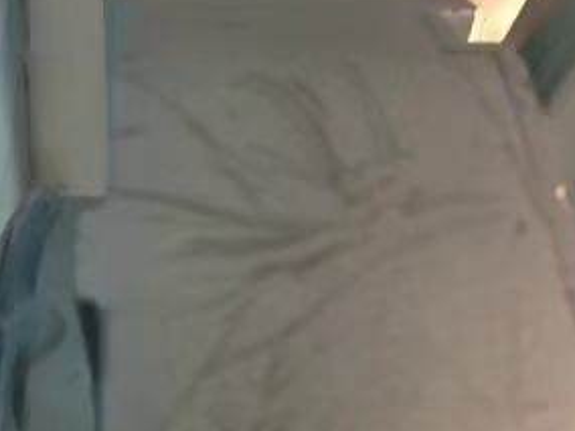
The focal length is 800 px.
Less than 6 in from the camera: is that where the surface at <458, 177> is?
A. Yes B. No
A
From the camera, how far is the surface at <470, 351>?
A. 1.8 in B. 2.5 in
B
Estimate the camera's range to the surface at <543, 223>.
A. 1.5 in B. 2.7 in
B
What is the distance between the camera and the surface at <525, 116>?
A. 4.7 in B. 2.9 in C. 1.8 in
B
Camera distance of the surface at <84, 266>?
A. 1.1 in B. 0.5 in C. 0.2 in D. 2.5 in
D
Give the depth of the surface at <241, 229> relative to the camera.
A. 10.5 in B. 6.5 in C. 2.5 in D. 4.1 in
C
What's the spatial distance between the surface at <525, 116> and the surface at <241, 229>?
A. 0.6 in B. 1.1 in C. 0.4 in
B
